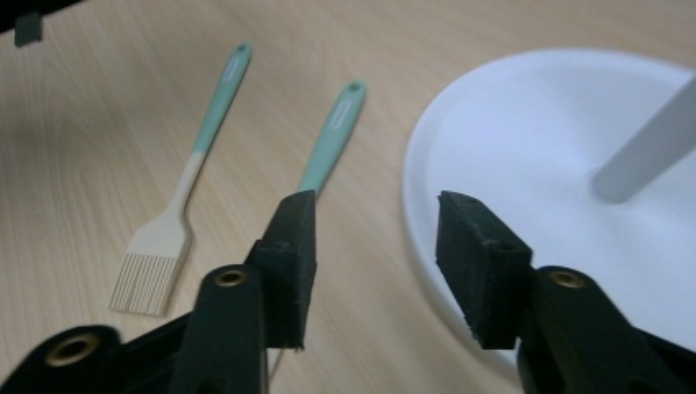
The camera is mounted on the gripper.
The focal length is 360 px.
Let me know the depth of pixel (281, 163). (in inches) A rough figure will do. Number only.
9
Please estimate how far pixel (343, 212) lies from pixel (517, 18). (in inches) A rough figure will do. Number only.
8
How far is pixel (281, 163) away from pixel (366, 278)? (in inches) A rough figure will do. Number only.
3
Distance to pixel (366, 278) exceeds distance to pixel (506, 291) by how much? (in inches) A rough figure will do. Number only.
4
What's the distance to pixel (307, 153) from the camera position? (in inches) A rough figure will do. Number only.
9
